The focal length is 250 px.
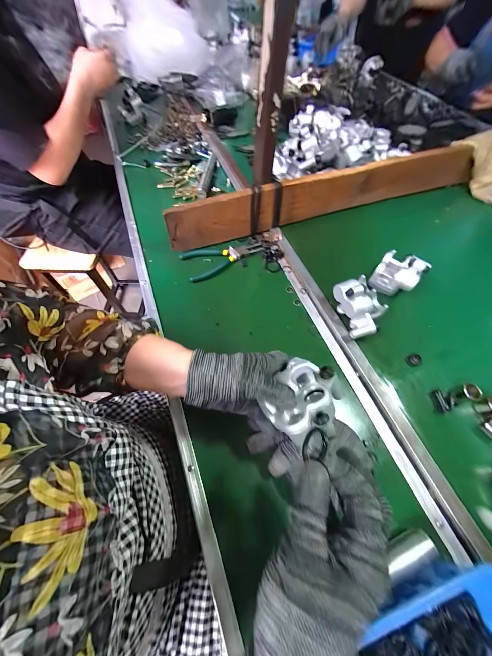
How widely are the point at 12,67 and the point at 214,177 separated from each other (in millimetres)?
408

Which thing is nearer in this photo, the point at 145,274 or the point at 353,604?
the point at 353,604

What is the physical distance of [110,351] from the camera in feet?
0.832

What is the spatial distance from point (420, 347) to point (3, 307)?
0.531 meters

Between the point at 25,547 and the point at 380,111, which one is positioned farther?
the point at 380,111

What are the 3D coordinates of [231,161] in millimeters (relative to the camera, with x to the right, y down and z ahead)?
(-41, -460, 687)

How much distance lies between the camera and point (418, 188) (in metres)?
0.604

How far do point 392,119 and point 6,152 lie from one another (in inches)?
39.18

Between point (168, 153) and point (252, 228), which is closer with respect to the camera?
point (252, 228)

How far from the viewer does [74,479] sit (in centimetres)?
17.5

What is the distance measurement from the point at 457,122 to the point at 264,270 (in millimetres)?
934

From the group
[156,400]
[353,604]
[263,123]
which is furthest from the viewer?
[156,400]

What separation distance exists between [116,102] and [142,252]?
24.28 inches

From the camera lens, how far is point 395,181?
56.4 centimetres

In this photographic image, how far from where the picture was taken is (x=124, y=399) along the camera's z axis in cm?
46.0

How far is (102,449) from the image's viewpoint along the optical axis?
202 mm

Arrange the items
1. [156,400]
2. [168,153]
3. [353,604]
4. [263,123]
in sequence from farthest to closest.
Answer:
[168,153] > [156,400] > [263,123] > [353,604]

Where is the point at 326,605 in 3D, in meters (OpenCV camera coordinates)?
(0.045, 0.155, 0.138)

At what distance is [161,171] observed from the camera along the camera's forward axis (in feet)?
2.128

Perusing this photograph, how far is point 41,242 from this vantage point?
78.9 centimetres

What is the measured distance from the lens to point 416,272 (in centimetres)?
42.3

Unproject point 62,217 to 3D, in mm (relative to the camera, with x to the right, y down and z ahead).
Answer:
(-506, -306, 684)

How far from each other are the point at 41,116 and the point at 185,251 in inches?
16.60
